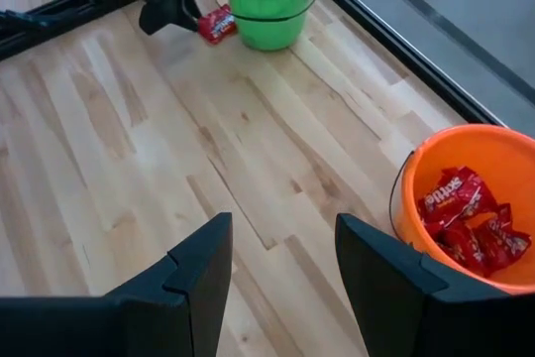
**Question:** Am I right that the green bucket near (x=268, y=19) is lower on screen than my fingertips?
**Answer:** no

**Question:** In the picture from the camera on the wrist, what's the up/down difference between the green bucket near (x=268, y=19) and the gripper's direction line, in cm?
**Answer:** 10.6 up

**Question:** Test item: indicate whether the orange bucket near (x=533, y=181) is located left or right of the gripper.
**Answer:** right

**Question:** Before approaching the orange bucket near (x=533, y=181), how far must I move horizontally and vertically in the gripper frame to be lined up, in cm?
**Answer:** 27.0 right; 6.6 down

